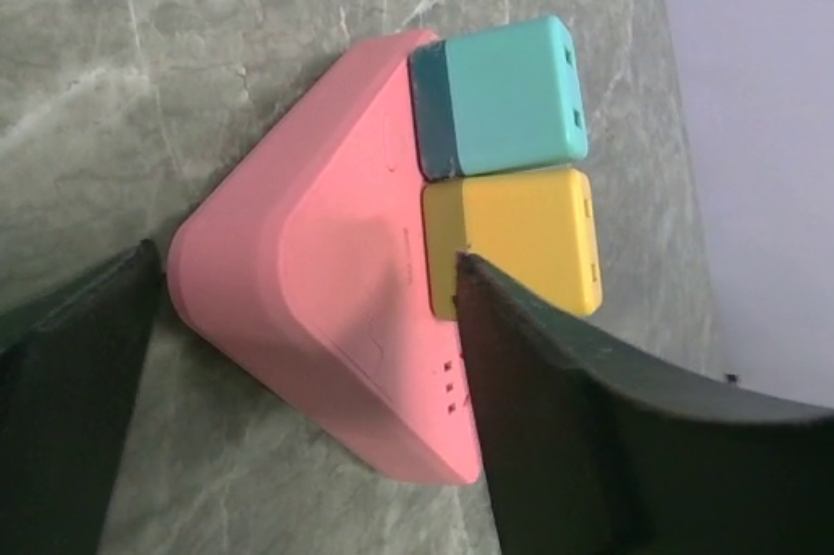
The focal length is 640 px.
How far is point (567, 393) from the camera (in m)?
0.078
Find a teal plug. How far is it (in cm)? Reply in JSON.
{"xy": [497, 93], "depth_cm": 17.8}
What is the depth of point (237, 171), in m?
0.163
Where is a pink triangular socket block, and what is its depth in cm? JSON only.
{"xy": [297, 268], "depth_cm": 13.5}
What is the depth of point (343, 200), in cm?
15.4
